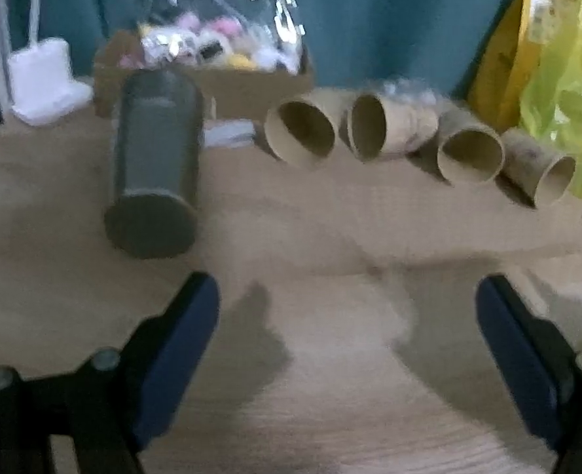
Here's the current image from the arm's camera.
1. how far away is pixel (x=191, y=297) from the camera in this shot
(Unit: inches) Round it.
About 4 inches
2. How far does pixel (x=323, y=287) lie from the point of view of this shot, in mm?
About 294 millimeters
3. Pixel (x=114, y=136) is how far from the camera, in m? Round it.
About 0.29 meters
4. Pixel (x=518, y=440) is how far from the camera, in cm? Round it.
About 21 centimeters
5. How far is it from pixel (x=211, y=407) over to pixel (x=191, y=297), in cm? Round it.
About 15 centimeters
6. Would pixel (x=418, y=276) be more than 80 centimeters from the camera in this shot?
No
